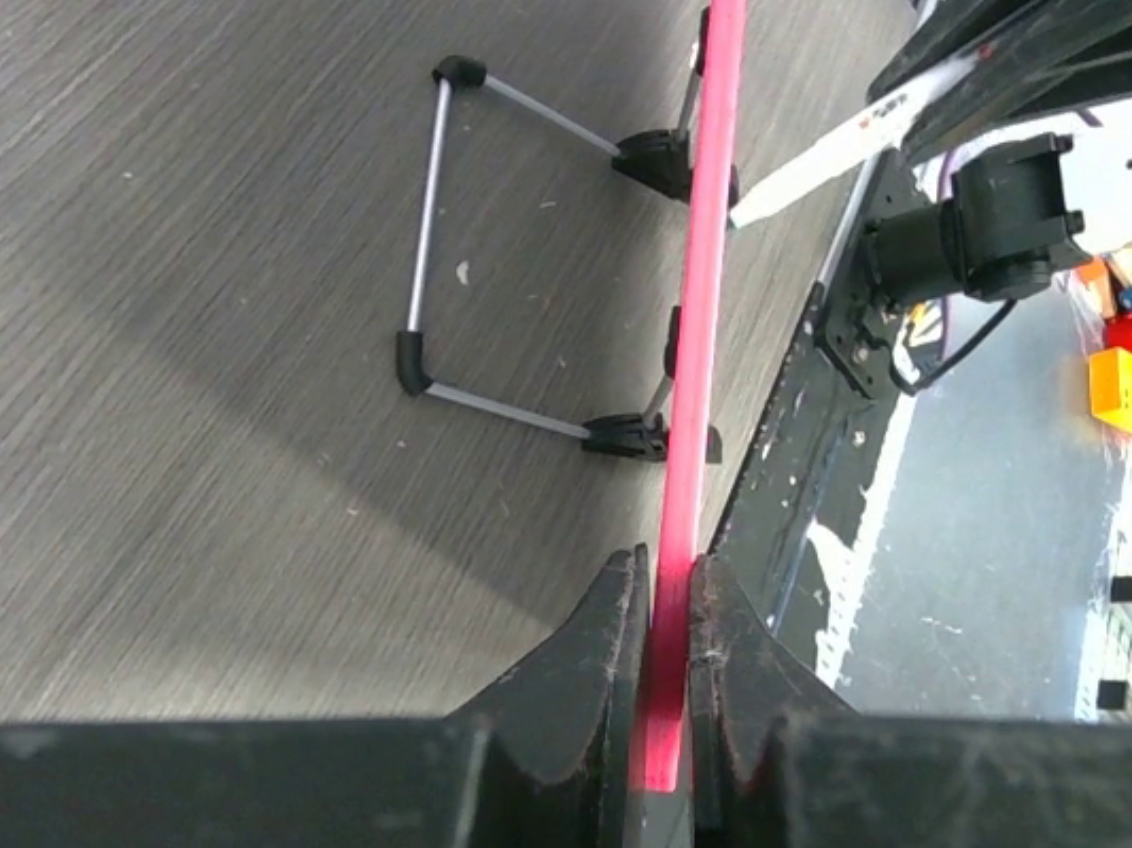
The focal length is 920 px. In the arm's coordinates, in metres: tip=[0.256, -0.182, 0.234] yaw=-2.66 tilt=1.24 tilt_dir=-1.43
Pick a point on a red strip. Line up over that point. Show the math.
Red strip: pixel (680, 519)
Spot straight below the gripper: (199, 624)
Error right in the image ≈ -0.004 m
Error up in the image ≈ 0.007 m
Image right, in the arm's axes = (cos(yaw), sin(yaw)) = (cos(-2.66), sin(-2.66)) = (-0.886, -0.463)
Image up, in the arm's axes = (-sin(yaw), cos(yaw)) = (0.463, -0.886)
Move = error right · image right + error up · image up = -0.004 · (-0.886, -0.463) + 0.007 · (0.463, -0.886) = (0.007, -0.004) m
Target = tip + move = (0.256, -0.182) + (0.007, -0.004) = (0.263, -0.186) m
Length of the move = √(0.007² + (-0.004)²) = 0.008 m
Already lined up (within 0.02 m)? 0.008 < 0.02, so yes
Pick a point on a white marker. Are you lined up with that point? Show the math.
White marker: pixel (880, 126)
Spot straight below the gripper: (199, 624)
Error right in the image ≈ 0.083 m
Error up in the image ≈ 0.122 m
Image right, in the arm's axes = (cos(yaw), sin(yaw)) = (cos(-2.66), sin(-2.66)) = (-0.886, -0.463)
Image up, in the arm's axes = (-sin(yaw), cos(yaw)) = (0.463, -0.886)
Move = error right · image right + error up · image up = 0.083 · (-0.886, -0.463) + 0.122 · (0.463, -0.886) = (-0.017, -0.147) m
Target = tip + move = (0.256, -0.182) + (-0.017, -0.147) = (0.239, -0.329) m
Length of the move = √((-0.017)² + (-0.147)²) = 0.148 m
Lined up (within 0.02 m)? 0.148 ≥ 0.02, so no
